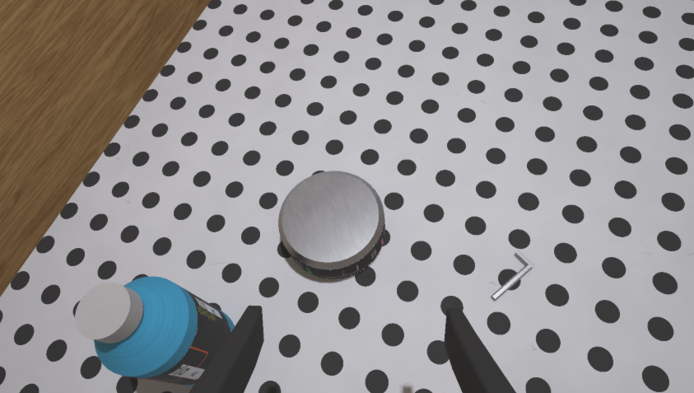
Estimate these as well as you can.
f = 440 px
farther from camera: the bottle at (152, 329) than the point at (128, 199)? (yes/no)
no
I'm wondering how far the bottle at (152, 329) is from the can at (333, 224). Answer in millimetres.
147
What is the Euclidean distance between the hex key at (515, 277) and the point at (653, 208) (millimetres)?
130
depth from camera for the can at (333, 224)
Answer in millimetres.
343
